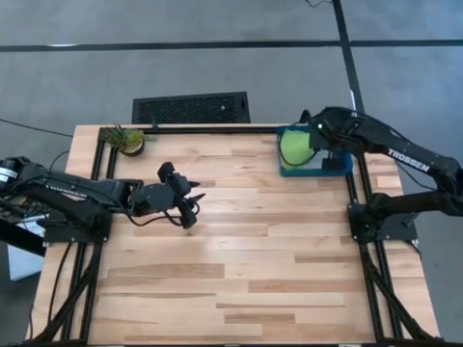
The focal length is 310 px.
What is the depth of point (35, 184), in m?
0.67
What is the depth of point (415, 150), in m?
0.67
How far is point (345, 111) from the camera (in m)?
0.87
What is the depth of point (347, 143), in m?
0.74
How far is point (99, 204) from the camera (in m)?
0.71
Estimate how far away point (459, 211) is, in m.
0.67
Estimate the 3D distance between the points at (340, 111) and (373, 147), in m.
0.20
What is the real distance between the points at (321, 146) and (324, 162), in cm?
5.9
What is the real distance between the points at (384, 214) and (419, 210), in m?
0.11
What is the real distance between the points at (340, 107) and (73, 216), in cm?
82.1
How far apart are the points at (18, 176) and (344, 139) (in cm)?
77.2
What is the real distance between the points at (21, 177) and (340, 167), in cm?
81.2
